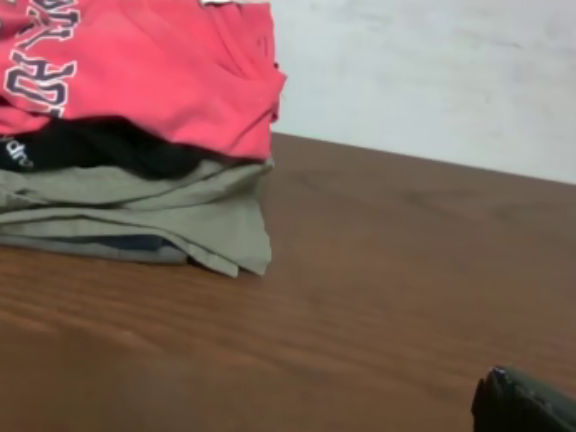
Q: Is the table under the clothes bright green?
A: No, it's brown.
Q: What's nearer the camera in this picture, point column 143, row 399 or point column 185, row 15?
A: Point column 143, row 399
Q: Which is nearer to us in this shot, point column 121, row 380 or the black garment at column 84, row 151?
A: Point column 121, row 380
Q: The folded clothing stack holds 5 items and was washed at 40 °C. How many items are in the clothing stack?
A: 5 items
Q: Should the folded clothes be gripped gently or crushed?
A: Gently
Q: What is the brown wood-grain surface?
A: Table
